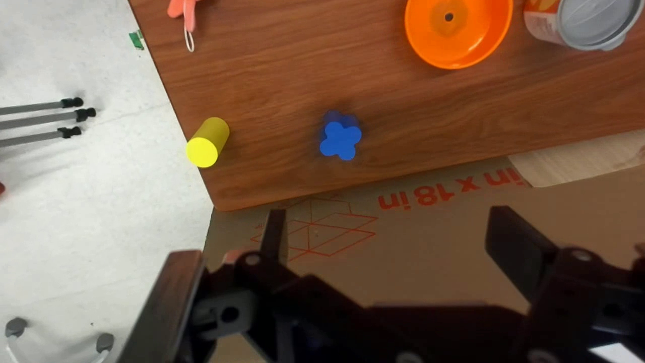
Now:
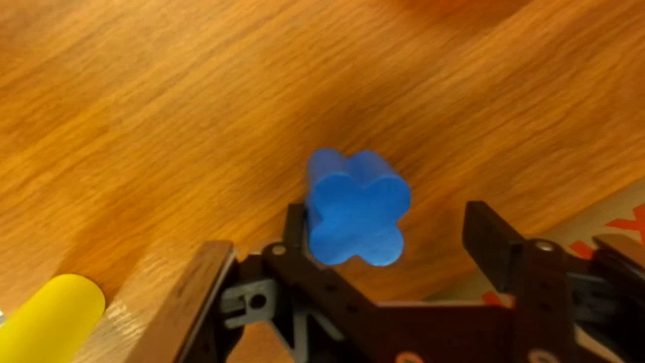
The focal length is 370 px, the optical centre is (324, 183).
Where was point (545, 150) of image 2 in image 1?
[436, 136]
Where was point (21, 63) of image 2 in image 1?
[241, 25]
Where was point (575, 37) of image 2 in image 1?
[461, 94]
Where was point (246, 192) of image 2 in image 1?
[308, 109]
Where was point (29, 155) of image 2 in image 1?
[226, 62]
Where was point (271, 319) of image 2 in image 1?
on the gripper
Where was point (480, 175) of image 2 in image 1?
[407, 137]
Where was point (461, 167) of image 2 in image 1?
[400, 131]
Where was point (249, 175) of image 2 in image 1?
[312, 103]
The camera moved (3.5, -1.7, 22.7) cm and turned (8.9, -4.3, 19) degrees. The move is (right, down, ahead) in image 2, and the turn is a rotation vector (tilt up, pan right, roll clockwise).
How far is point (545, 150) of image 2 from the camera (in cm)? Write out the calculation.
In image 1: (436, 136)
Lens distortion: small
Without the rotation = (436, 136) rotated by (-8.9, 4.3, -19) degrees = (452, 154)
Parallax in x = 452 - 545 = -93 px
Pixels from centre = 452 - 324 = 128 px
Depth = (focal length * move right - pixels from centre * move ahead) / parallax = (370 * 3.5 - 128 * 22.7) / (-93) = (1295 - 2905.6) / (-93) = -1610.6 / (-93) = 17.3 cm
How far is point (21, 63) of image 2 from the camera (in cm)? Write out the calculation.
In image 1: (241, 25)
Lens distortion: small
Without the rotation = (241, 25) rotated by (-8.9, 4.3, -19) degrees = (238, 119)
Parallax in x = 238 - 21 = 217 px
Pixels from centre = 238 - 324 = -86 px
Depth = (focal length * move right - pixels from centre * move ahead) / parallax = (370 * 3.5 - (-86) * 22.7) / 217 = (1295 - (-1952.2)) / 217 = 3247.2 / 217 = 15.0 cm
